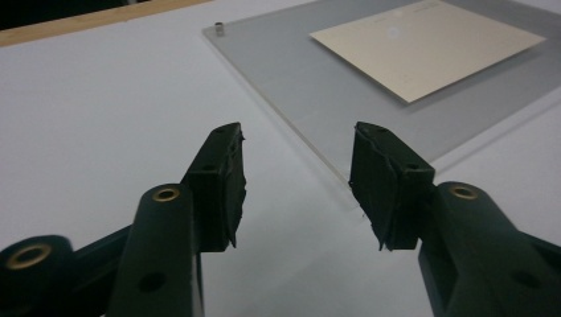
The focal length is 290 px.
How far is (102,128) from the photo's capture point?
0.655 ft

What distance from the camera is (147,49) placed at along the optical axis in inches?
10.80

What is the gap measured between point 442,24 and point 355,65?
14.7cm

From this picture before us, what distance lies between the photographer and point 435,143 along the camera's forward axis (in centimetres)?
19.5

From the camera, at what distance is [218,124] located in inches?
8.01

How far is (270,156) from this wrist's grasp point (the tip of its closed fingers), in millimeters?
78

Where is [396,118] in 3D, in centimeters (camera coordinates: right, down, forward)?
(8.5, -3.0, 21.2)

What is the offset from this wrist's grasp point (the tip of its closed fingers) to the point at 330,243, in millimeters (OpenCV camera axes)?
(20, 48, 39)

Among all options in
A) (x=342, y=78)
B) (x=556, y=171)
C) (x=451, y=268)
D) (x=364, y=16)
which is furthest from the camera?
(x=364, y=16)

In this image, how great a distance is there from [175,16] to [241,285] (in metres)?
0.312

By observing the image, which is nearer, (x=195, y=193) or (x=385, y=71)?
(x=195, y=193)

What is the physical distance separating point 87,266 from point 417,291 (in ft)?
0.432

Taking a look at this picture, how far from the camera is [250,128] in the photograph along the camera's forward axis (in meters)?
0.201

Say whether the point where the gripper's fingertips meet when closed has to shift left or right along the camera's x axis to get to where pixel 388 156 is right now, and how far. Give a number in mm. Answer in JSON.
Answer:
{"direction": "right", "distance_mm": 27}

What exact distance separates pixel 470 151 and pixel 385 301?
0.123 m

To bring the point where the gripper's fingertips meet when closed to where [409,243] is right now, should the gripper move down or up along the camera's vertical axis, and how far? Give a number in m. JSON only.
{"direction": "down", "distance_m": 0.030}

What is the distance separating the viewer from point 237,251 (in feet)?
0.469

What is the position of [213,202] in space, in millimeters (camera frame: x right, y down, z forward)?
(-19, 12, 81)

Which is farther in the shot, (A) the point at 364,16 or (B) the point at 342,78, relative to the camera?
(A) the point at 364,16

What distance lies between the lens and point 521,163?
18.4cm

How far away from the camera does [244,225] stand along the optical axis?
15.2 cm

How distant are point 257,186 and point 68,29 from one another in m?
0.338

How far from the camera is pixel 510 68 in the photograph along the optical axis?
263 mm

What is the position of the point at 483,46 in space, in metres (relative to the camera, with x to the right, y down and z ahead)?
(0.206, -0.114, 0.289)

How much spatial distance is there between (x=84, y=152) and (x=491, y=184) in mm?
256

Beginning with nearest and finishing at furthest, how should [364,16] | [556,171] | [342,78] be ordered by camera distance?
[556,171]
[342,78]
[364,16]

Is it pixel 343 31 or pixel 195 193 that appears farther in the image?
pixel 343 31
